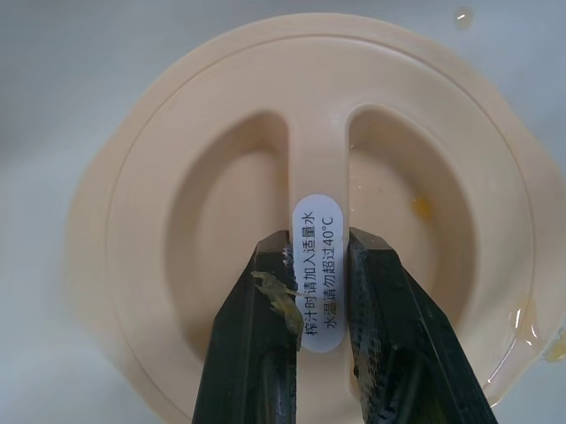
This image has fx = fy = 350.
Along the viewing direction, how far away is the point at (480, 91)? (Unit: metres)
About 0.098 m.
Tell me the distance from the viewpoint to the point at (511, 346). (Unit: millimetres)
About 93 mm.
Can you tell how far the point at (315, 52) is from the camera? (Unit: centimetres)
About 9.7 cm.
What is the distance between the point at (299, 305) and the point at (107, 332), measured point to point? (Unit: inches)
About 2.2 in.
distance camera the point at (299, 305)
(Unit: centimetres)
About 8.9 cm.
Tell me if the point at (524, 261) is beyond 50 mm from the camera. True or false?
True.
